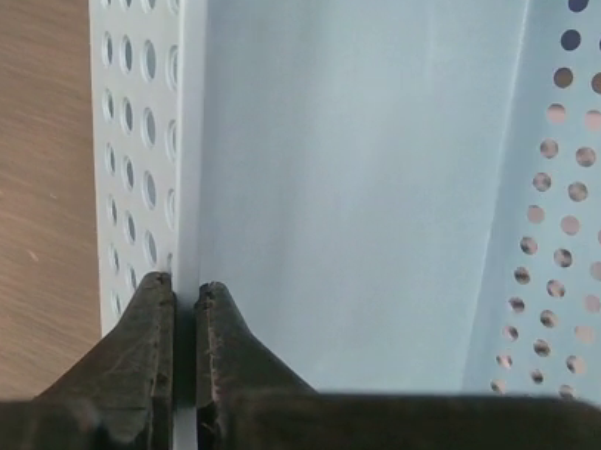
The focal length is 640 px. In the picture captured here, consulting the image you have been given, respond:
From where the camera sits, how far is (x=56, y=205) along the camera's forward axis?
49.1 centimetres

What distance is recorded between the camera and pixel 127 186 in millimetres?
163

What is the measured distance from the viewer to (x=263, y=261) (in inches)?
9.37

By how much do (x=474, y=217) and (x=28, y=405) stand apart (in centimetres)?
27.5

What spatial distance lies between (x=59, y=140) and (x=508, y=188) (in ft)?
1.169

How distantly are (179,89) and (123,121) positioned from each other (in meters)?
0.046

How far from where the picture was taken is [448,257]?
11.50 inches

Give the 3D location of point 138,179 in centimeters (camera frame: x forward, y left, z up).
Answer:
(15.3, 4.0, 1.1)

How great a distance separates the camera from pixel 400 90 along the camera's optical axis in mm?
250

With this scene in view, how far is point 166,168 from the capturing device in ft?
0.426

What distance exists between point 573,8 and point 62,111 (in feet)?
1.266

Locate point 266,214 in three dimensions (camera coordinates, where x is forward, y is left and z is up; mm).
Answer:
(233, 13, 4)

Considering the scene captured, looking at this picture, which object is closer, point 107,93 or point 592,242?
point 107,93

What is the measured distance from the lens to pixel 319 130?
235 mm

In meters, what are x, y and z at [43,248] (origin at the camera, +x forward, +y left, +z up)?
(0.485, 0.204, -0.019)

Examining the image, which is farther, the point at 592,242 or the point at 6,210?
the point at 6,210

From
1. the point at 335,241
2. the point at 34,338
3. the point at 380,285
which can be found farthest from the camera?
the point at 34,338

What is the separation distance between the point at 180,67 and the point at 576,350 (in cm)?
23.0

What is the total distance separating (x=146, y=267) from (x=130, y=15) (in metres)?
0.061

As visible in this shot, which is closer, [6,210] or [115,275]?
[115,275]

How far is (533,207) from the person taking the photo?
28.9cm

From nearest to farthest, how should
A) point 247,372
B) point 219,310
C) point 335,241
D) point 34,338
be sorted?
point 247,372 → point 219,310 → point 335,241 → point 34,338

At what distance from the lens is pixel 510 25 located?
0.877 feet
